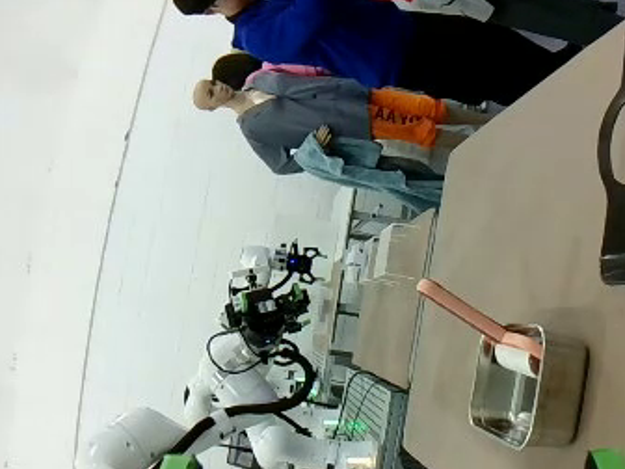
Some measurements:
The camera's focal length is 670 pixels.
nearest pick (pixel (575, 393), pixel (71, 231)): Pixel (575, 393)
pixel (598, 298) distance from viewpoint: 0.63 m
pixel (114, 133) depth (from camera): 4.79 m
